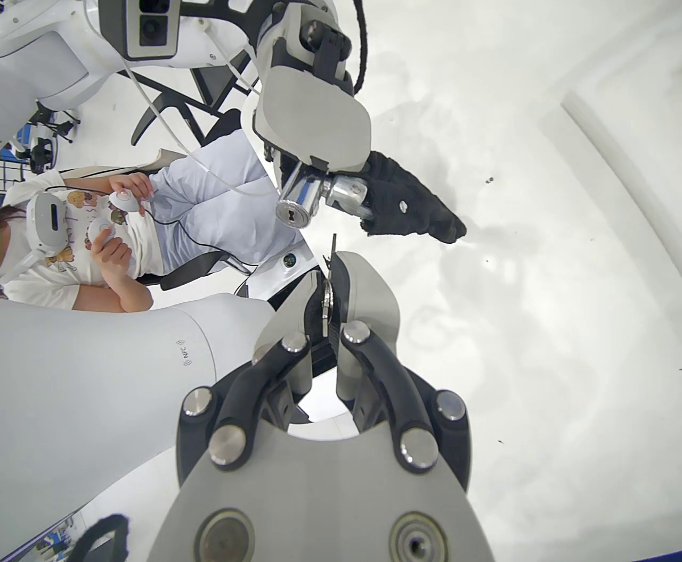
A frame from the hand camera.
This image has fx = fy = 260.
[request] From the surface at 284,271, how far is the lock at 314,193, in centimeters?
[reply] 75
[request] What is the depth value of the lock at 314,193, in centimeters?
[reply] 13
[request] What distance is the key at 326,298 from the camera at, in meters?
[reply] 0.12
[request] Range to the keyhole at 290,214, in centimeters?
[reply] 13
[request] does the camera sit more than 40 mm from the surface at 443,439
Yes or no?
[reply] yes
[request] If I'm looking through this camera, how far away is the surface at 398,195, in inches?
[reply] 6
